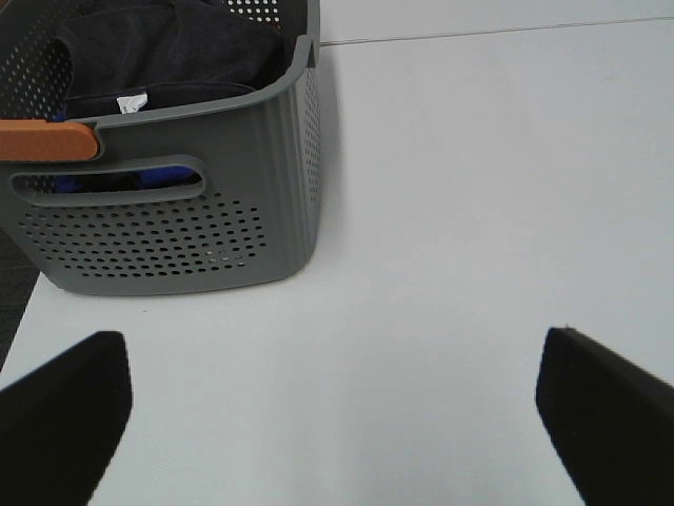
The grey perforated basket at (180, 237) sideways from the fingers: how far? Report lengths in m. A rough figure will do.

0.11 left

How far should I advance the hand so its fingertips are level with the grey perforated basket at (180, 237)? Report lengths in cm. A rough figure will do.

25

